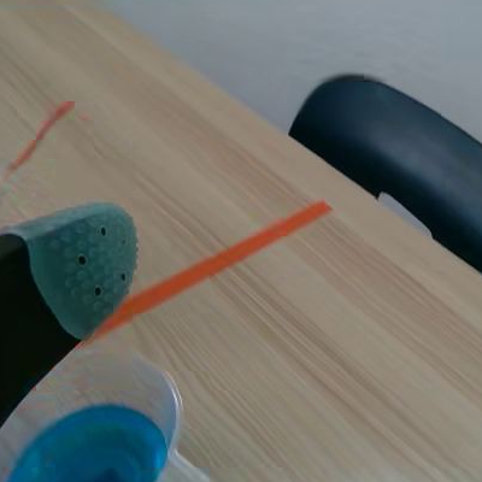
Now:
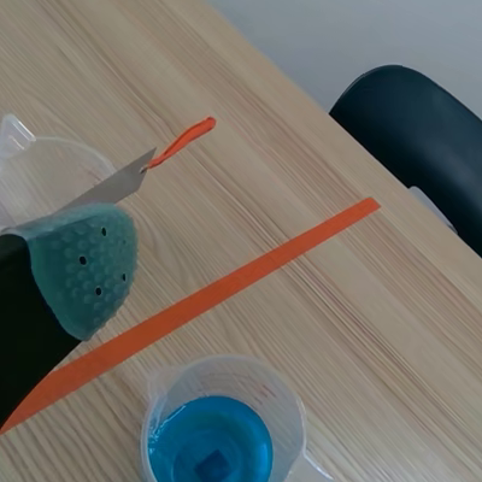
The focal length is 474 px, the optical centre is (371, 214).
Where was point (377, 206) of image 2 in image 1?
[329, 209]
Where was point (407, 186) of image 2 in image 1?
[372, 191]
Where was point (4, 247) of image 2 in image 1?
on the gripper
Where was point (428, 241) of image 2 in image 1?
[385, 239]
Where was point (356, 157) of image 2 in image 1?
[307, 165]
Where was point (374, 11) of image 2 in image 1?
[344, 39]
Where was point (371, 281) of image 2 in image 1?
[316, 282]
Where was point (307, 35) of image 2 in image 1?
[284, 72]
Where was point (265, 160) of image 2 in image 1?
[206, 175]
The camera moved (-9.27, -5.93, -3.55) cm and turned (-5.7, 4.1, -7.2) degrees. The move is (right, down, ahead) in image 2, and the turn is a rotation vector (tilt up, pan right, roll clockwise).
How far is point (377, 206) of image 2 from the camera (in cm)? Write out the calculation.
Match in image 1: (329, 209)
Lens distortion: small
With the camera's turn undone = (329, 209) rotated by (5.7, -4.1, 7.2) degrees = (298, 154)
Disparity in x = 298 − 377 = -79 px
Pixels from centre = 298 − 371 = -73 px
Depth = (focal length × move right − pixels from centre × move ahead) ÷ disparity = (474 × (-9.27) − (-73) × (-3.55)) ÷ (-79) = (-4393.98 − 259.15) ÷ (-79) = -4653.13 ÷ (-79) = 58.9 cm
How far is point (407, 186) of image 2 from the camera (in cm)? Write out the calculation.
Match in image 1: (372, 191)
Lens distortion: small
With the camera's turn undone = (372, 191) rotated by (5.7, -4.1, 7.2) degrees = (344, 142)
Disparity in x = 344 − 407 = -63 px
Pixels from centre = 344 − 371 = -27 px
Depth = (focal length × move right − pixels from centre × move ahead) ÷ disparity = (474 × (-9.27) − (-27) × (-3.55)) ÷ (-63) = (-4393.98 − 95.85) ÷ (-63) = -4489.83 ÷ (-63) = 71.3 cm
